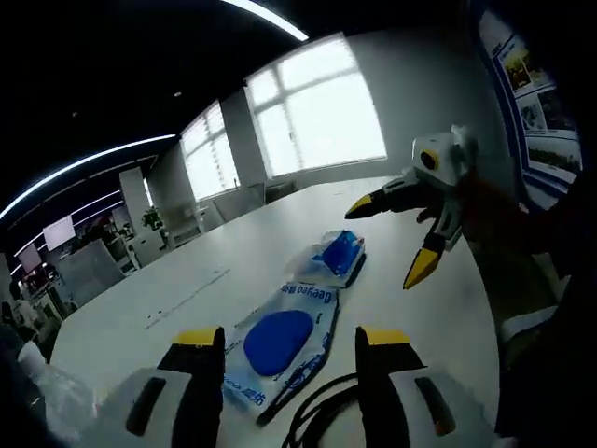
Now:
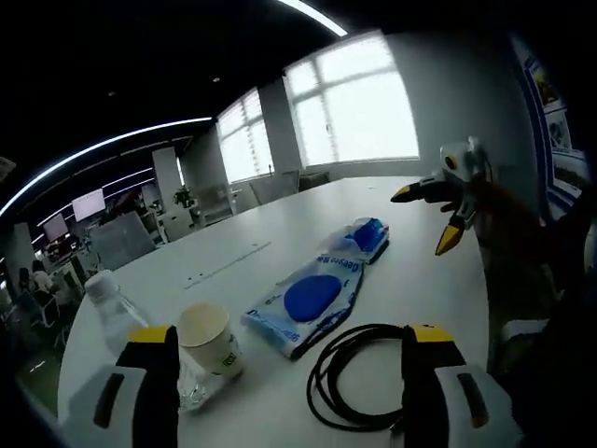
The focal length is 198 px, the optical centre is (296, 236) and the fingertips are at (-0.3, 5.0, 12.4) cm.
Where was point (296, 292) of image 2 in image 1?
[258, 336]
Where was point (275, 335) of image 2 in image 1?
[235, 397]
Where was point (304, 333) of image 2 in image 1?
[271, 393]
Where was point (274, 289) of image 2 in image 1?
[233, 333]
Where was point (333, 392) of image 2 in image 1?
out of view
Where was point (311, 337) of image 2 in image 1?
[279, 397]
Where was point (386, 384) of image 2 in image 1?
out of view
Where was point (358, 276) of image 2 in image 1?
[333, 308]
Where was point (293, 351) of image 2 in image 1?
[259, 417]
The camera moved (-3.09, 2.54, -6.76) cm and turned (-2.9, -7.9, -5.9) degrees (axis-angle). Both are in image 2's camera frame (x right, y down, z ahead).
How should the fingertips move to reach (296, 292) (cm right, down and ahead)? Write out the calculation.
In image 1: (258, 336)
Lens distortion: too large to triangulate
Estimated depth ≈ 31.7 cm
Right of the camera ≈ 0.0 cm
Down from the camera ≈ 9.3 cm
Offset = (right, down, depth) − fingertips = (0.0, 9.3, 31.7) − (-0.3, 5.0, 12.4) = (0.3, 4.3, 19.3) cm
Would closing now pinch that exact spot? no
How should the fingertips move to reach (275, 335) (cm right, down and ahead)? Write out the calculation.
In image 1: (235, 397)
Lens distortion: too large to triangulate
Estimated depth ≈ 23.3 cm
Right of the camera ≈ -2.7 cm
Down from the camera ≈ 12.9 cm
Offset = (right, down, depth) − fingertips = (-2.7, 12.9, 23.3) − (-0.3, 5.0, 12.4) = (-2.4, 7.9, 10.9) cm
Would closing now pinch that exact spot? no
